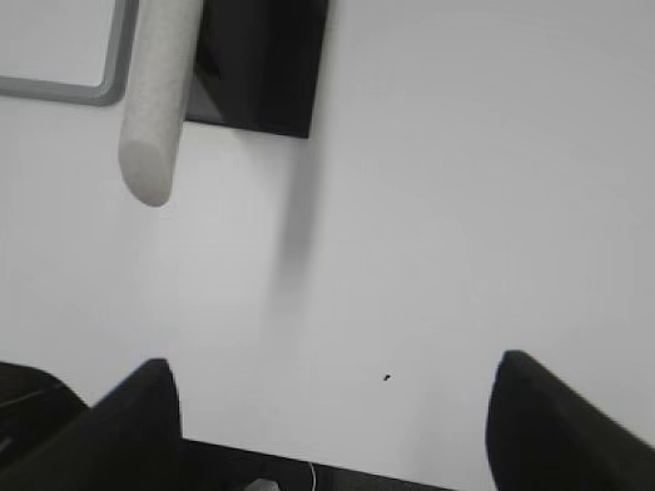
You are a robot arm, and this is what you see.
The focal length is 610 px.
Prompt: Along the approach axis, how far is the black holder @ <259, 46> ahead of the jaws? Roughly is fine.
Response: About 25 centimeters.

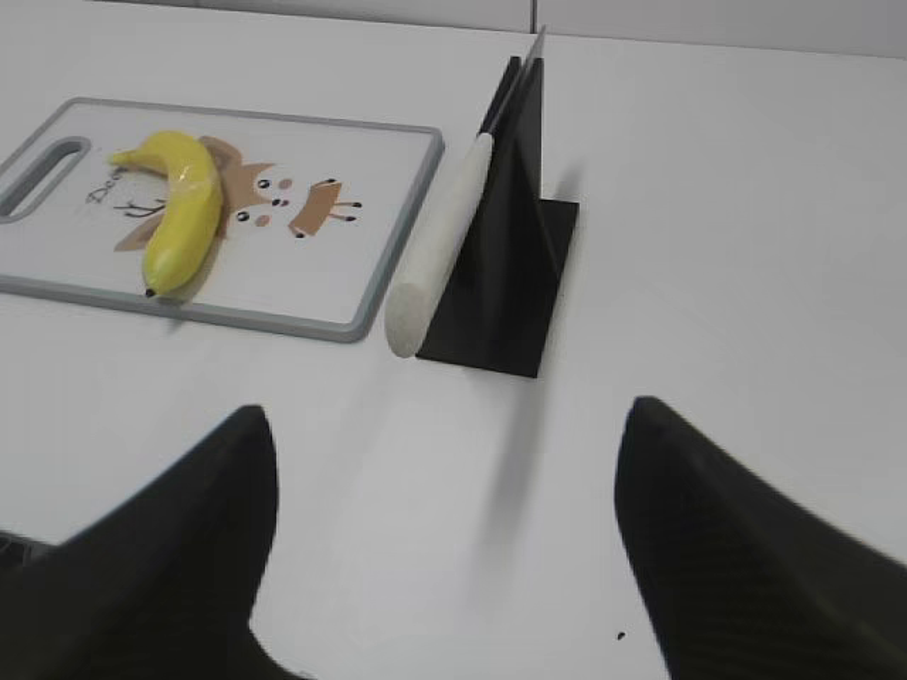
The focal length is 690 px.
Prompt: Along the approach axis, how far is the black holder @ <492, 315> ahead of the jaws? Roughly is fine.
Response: About 26 centimeters.

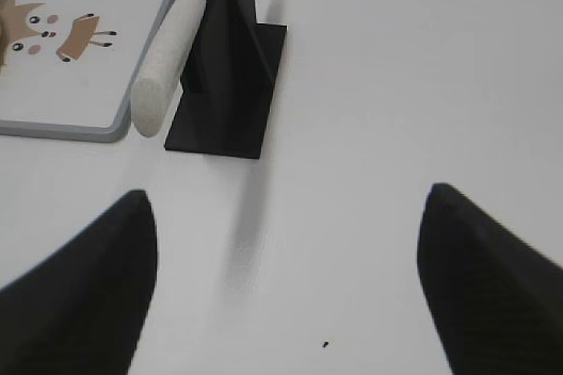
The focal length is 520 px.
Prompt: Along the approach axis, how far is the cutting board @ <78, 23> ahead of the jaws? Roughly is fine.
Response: About 40 centimeters.

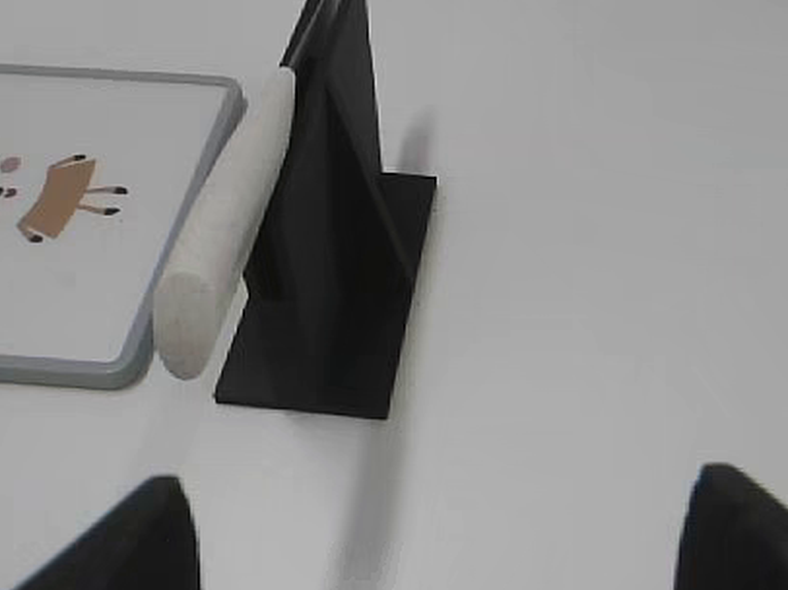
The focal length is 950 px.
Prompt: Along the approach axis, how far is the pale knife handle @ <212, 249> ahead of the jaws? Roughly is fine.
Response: About 16 centimeters.

